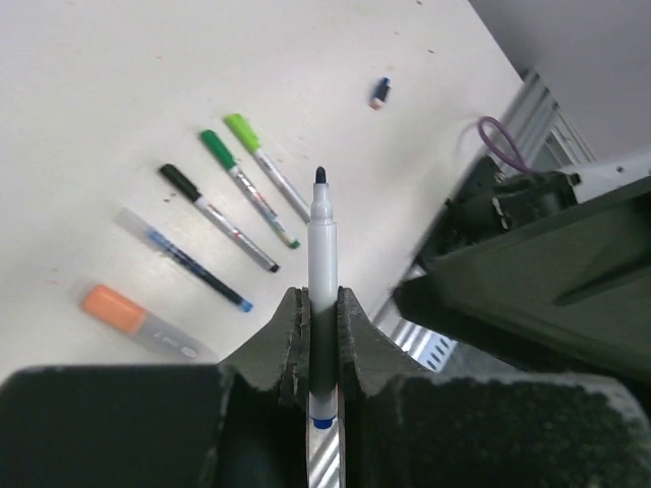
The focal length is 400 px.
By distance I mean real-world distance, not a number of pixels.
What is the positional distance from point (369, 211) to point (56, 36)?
1.084 ft

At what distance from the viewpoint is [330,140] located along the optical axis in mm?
440

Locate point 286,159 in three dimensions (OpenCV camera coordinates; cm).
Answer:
(-4.1, -9.2, 41.3)

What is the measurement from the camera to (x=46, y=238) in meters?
0.311

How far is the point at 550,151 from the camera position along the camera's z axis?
2.076 feet

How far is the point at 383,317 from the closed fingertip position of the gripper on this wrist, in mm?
318

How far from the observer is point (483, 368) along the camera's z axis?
1.689ft

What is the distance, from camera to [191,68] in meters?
0.375

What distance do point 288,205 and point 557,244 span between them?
1.027 ft

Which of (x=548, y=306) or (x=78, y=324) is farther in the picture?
(x=78, y=324)

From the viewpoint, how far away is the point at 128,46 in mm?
351

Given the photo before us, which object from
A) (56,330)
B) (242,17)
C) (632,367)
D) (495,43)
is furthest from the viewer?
(495,43)

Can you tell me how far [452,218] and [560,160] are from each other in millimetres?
278

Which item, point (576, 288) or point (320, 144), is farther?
point (320, 144)

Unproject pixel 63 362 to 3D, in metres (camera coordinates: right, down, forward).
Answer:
(-0.206, 0.090, 0.309)

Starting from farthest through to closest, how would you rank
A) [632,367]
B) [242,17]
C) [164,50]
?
[242,17]
[164,50]
[632,367]

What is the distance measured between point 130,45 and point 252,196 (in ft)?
0.560

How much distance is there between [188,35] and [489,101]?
1.359ft

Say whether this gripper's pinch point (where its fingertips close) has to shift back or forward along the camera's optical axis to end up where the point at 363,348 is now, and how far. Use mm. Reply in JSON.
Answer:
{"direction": "back", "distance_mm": 61}

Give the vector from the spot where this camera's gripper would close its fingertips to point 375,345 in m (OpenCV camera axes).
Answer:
(0.011, 0.004, -0.059)

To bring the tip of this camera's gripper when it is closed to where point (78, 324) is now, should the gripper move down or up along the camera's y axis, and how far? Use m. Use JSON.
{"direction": "down", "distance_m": 0.043}

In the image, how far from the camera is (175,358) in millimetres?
347

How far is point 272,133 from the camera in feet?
1.339

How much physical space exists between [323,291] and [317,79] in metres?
0.373

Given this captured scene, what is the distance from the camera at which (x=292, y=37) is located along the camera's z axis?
1.407 feet

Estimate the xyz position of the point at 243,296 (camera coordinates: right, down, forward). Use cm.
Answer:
(-7.8, 4.6, 38.0)

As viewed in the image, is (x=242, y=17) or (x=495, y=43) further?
(x=495, y=43)
